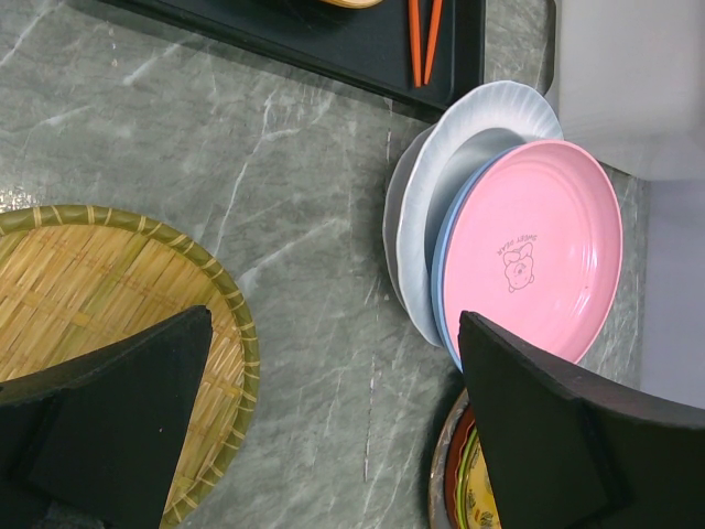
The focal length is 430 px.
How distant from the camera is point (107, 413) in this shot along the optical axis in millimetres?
87

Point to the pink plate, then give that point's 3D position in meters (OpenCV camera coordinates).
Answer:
[540,254], at (0.159, -0.011, 0.361)

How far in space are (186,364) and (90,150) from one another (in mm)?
156

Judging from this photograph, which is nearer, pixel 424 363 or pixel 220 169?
pixel 220 169

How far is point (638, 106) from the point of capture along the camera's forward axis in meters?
0.405

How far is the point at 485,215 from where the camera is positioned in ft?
1.056

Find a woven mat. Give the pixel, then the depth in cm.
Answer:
(89, 287), 21.2 cm

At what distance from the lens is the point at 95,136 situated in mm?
222

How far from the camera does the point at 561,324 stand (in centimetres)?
37.8

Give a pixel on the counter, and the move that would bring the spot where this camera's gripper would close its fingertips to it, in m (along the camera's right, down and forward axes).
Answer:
[277,220], offset (-0.044, -0.049, 0.140)

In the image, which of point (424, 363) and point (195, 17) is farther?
point (424, 363)

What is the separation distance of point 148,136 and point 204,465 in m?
0.188

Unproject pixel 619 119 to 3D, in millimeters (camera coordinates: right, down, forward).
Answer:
(266, -146, 422)

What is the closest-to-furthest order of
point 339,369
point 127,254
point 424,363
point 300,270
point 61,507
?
point 61,507 → point 127,254 → point 300,270 → point 339,369 → point 424,363

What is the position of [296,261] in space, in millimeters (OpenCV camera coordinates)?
(-37, -4, 299)

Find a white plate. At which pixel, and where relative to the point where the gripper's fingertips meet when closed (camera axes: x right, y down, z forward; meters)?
(474, 132), offset (0.092, -0.111, 0.149)

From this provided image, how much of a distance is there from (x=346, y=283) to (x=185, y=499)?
0.561ft

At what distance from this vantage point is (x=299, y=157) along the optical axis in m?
0.298

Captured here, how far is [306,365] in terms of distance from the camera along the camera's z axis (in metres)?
0.306

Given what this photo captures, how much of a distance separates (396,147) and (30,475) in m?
0.328

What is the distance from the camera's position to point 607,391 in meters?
0.079
